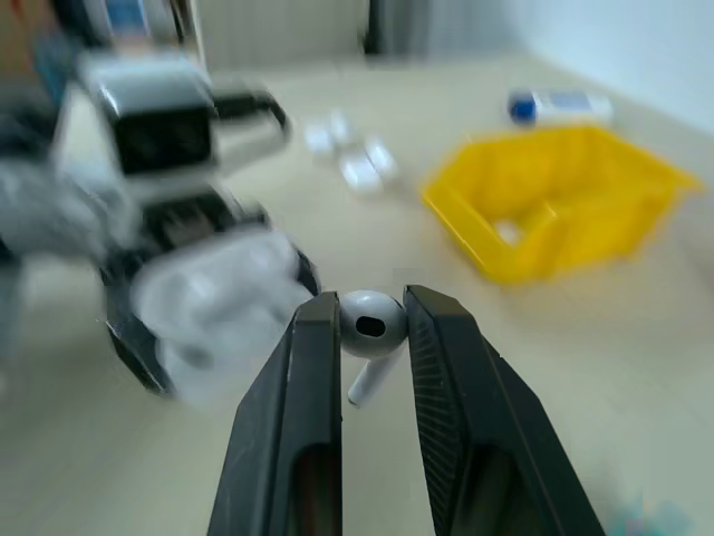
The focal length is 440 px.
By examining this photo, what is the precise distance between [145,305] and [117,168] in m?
0.084

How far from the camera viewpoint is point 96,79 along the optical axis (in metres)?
0.165

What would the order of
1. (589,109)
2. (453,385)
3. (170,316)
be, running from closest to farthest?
(453,385), (170,316), (589,109)

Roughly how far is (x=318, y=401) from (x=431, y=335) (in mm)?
24

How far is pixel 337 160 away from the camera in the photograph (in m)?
0.510

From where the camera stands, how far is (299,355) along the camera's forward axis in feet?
0.230

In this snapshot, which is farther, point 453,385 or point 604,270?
point 604,270

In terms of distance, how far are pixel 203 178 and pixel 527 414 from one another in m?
0.187

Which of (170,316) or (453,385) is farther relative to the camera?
(170,316)

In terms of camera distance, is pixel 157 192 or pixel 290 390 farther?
pixel 157 192

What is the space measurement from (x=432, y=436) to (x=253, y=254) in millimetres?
92

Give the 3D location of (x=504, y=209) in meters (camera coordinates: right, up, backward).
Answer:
(0.154, 0.059, -0.441)

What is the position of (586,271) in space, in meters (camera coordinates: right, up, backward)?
(0.201, -0.003, -0.374)

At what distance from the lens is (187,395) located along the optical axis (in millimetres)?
133

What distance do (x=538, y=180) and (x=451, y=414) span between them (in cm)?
42.4

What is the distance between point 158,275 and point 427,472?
9.7 centimetres

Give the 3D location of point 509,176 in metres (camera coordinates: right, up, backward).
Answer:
(0.151, 0.087, -0.419)

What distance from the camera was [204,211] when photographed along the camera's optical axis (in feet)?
0.667

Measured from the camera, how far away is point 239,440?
2.43 inches

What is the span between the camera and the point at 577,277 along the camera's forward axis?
1.208ft

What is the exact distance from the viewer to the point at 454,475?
6.1 centimetres

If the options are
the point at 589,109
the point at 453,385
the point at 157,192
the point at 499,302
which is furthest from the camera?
the point at 589,109

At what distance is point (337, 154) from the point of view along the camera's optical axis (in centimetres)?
51.7
